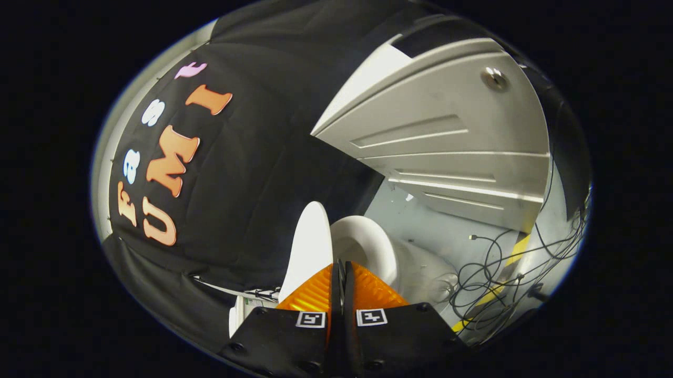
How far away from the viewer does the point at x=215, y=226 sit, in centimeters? 81.6 cm
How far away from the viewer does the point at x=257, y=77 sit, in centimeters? 67.7 cm
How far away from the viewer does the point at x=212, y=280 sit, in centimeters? 88.1 cm
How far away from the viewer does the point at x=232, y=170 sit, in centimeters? 78.3 cm
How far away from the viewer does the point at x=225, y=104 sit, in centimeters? 65.4 cm
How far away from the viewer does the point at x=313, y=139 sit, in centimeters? 93.5 cm
